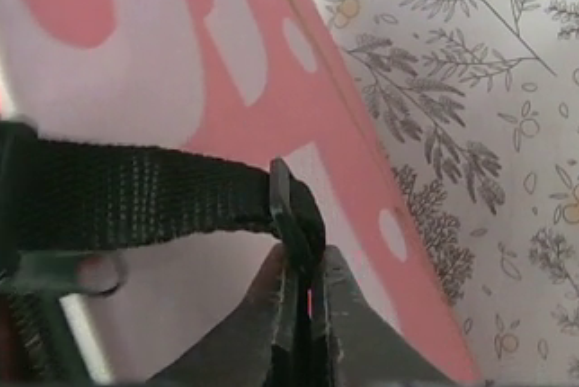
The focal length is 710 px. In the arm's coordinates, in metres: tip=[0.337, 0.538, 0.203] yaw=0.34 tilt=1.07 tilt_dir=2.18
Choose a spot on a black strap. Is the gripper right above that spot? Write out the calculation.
Black strap: at (9, 204)
Spot straight below the gripper: (486, 263)
Gap right in the image ≈ -0.023 m
Gap up in the image ≈ 0.009 m
Image right, in the arm's axes = (cos(yaw), sin(yaw)) = (cos(0.34), sin(0.34)) = (0.943, 0.333)
Image up, in the arm's axes = (-sin(yaw), cos(yaw)) = (-0.333, 0.943)
Move = gap right × image right + gap up × image up = -0.023 × (0.943, 0.333) + 0.009 × (-0.333, 0.943) = (-0.025, 0.001) m
Goal = tip + move = (0.337, 0.538) + (-0.025, 0.001) = (0.312, 0.539) m
Distance to move = √((-0.025)² + 0.001²) = 0.025 m
Lined up (within 0.02 m)? 0.025 ≥ 0.02, so no
